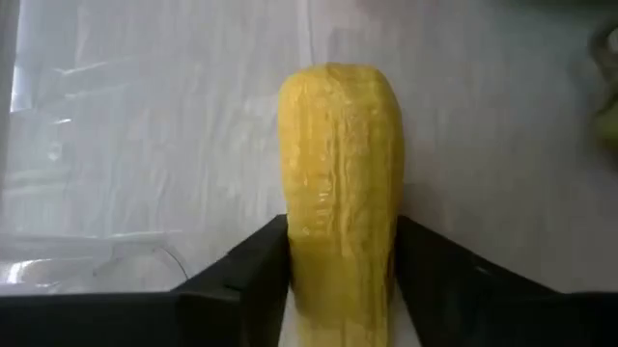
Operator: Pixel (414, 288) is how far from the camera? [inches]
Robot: 3.4
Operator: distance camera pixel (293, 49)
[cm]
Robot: 13.0
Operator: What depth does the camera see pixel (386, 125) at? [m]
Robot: 0.083
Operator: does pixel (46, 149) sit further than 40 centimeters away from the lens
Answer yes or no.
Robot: no
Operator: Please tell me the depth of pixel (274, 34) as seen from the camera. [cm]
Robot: 13.3
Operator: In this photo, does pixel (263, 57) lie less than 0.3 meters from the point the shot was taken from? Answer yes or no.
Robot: yes
